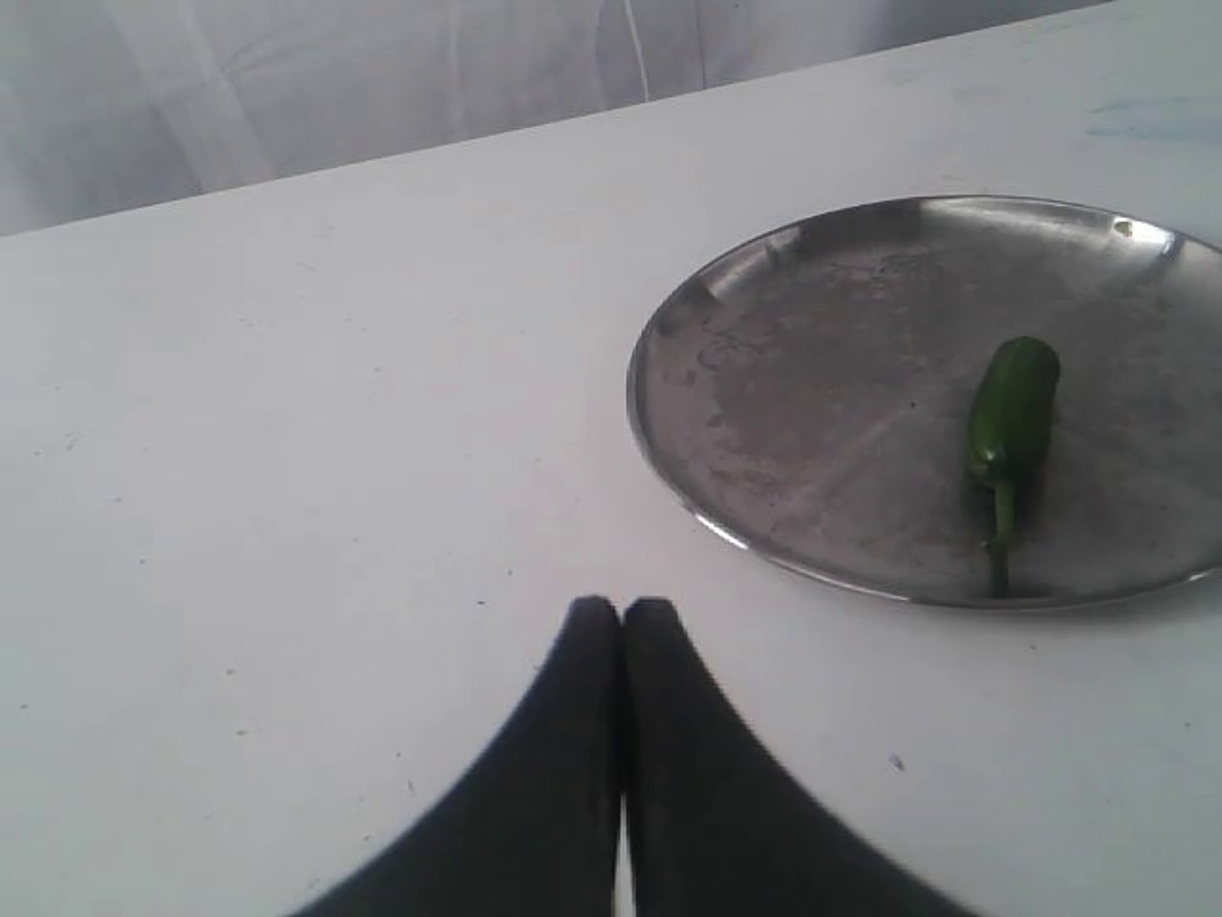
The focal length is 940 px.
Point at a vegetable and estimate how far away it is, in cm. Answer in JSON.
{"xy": [1011, 419], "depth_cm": 31.7}
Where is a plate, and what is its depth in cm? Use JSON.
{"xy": [802, 419], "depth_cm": 37.1}
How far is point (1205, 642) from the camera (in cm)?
27.0
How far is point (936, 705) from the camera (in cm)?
26.6
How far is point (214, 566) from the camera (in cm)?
36.1
